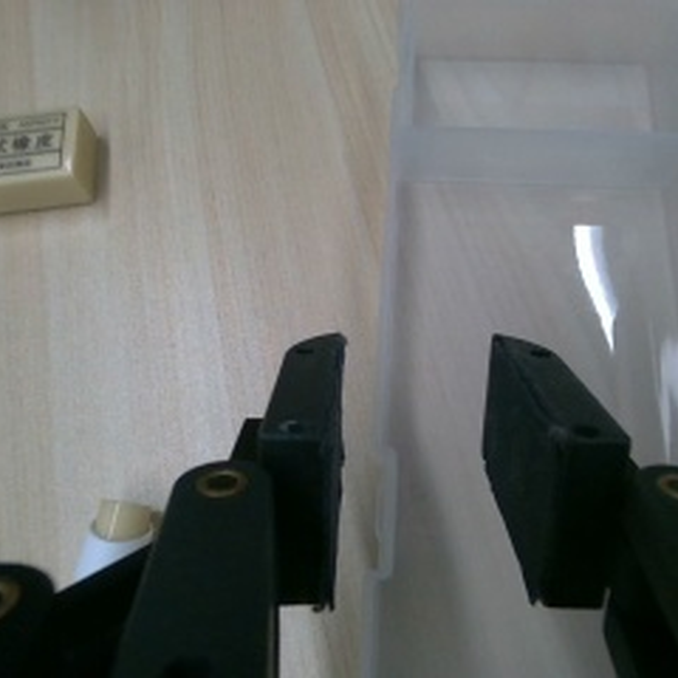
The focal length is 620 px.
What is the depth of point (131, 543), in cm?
10.1
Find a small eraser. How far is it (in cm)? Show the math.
Location: (24, 156)
Endpoints: (16, 118), (27, 210)
Size in pixels = √((27 - 16)² + (210 - 118)²) = 93 px
True size ≈ 2.3 cm
Distance = focal length × true size / size in pixels = 620 × 2.3 / 93 = 15.3 cm
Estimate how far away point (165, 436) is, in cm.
13.7
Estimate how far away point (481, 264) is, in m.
0.149
